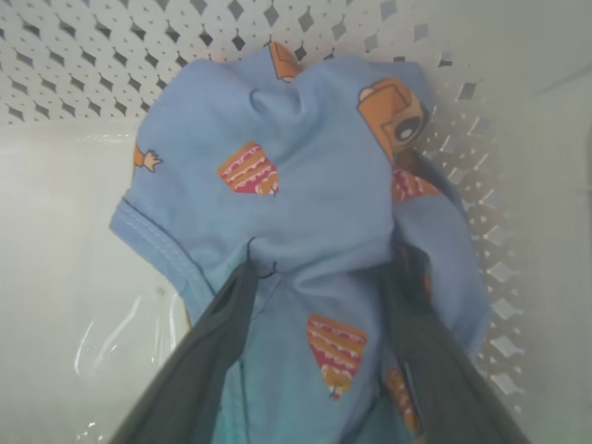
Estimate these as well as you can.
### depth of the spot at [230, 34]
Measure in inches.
Around 4.1 in.

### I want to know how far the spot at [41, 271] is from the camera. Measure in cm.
16.6 cm, roughly.

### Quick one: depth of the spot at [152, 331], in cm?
Around 17.2 cm.

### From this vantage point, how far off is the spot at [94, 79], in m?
Close to 0.126 m.

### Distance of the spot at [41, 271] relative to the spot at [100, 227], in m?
Around 0.037 m, point to point.

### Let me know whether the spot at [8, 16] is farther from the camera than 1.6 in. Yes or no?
Yes.

